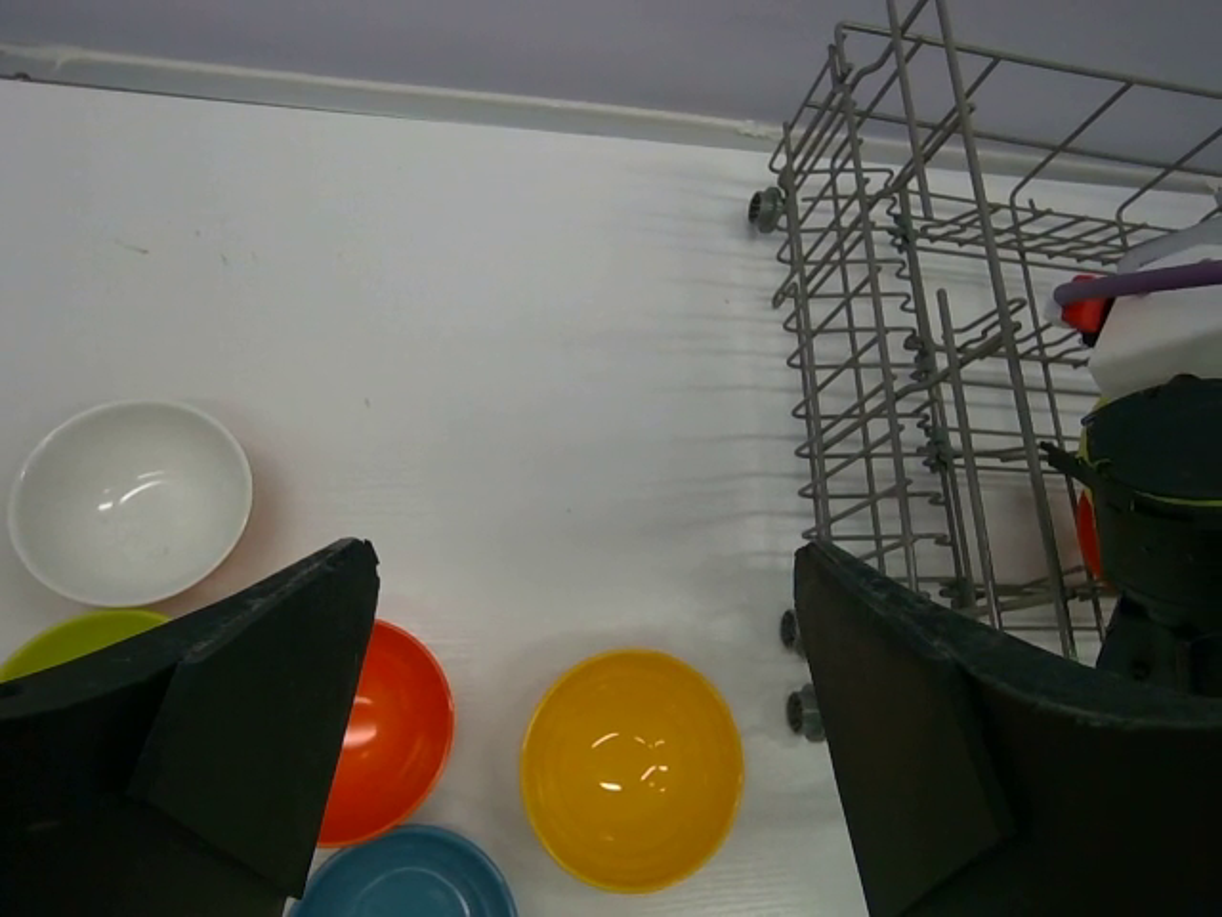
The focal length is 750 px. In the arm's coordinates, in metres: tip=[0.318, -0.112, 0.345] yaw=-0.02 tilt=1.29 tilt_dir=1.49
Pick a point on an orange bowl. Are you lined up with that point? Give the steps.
Orange bowl: at (401, 725)
Spot straight below the gripper: (493, 702)
Offset right in the image ≈ -0.051 m
Offset up in the image ≈ -0.014 m
Image right, in the arm's axes = (cos(yaw), sin(yaw)) = (cos(-0.02), sin(-0.02)) = (1.000, -0.020)
Image up, in the arm's axes = (-sin(yaw), cos(yaw)) = (0.020, 1.000)
Move = offset right × image right + offset up × image up = -0.051 × (1.000, -0.020) + (-0.014) × (0.020, 1.000) = (-0.051, -0.013) m
Target = tip + move = (0.318, -0.112) + (-0.051, -0.013) = (0.267, -0.125) m
Distance to move = √((-0.051)² + (-0.013)²) = 0.053 m
Lined up (within 0.02 m)? 0.053 ≥ 0.02, so no
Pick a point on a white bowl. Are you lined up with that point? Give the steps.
White bowl: at (128, 505)
Spot straight below the gripper: (493, 702)
Offset right in the image ≈ -0.217 m
Offset up in the image ≈ 0.104 m
Image right, in the arm's axes = (cos(yaw), sin(yaw)) = (cos(-0.02), sin(-0.02)) = (1.000, -0.020)
Image up, in the arm's axes = (-sin(yaw), cos(yaw)) = (0.020, 1.000)
Move = offset right × image right + offset up × image up = -0.217 × (1.000, -0.020) + 0.104 × (0.020, 1.000) = (-0.215, 0.108) m
Target = tip + move = (0.318, -0.112) + (-0.215, 0.108) = (0.103, -0.004) m
Distance to move = √((-0.215)² + 0.108²) = 0.241 m
Lined up (within 0.02 m)? 0.241 ≥ 0.02, so no
